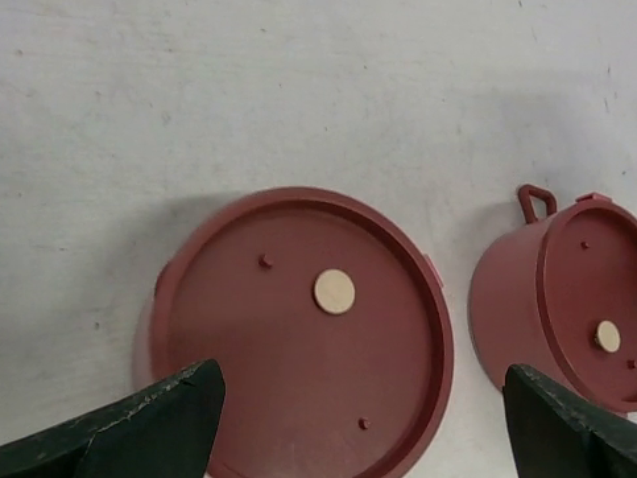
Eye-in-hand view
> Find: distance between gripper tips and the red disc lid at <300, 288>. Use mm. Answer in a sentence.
Measured at the fingertips, my distance to the red disc lid at <300, 288> is 99 mm.
